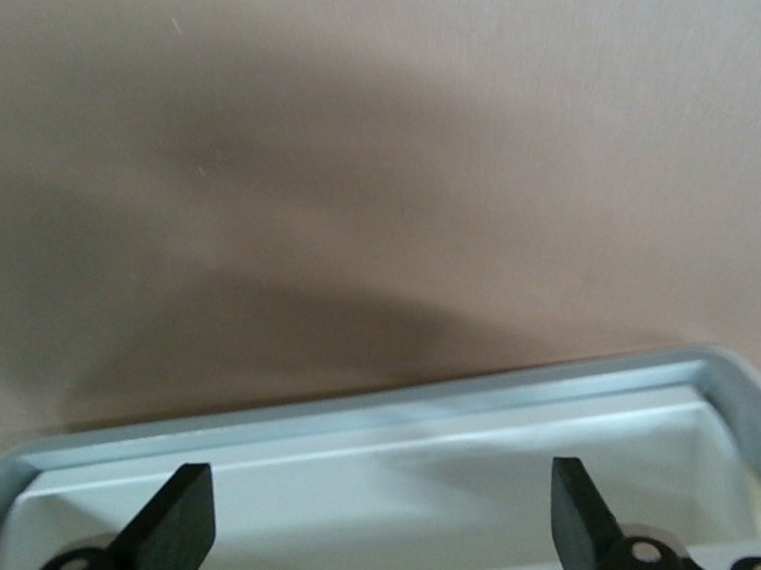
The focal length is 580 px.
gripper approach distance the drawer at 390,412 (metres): 0.04
